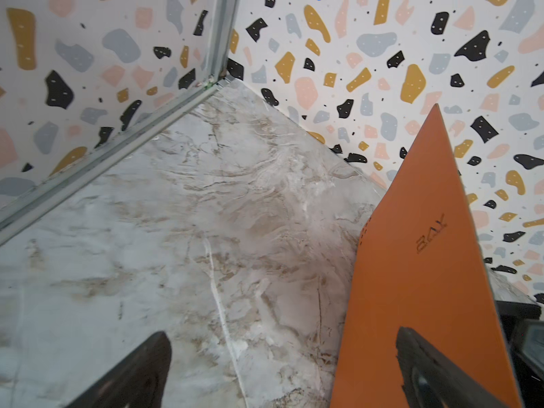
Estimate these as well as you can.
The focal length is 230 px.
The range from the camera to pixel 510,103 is 0.387 m.
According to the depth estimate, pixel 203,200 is 0.343 m from the camera.
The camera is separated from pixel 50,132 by 0.297 m.
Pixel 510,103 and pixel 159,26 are 0.592 m apart.
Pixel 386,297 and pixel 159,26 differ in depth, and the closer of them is pixel 386,297.
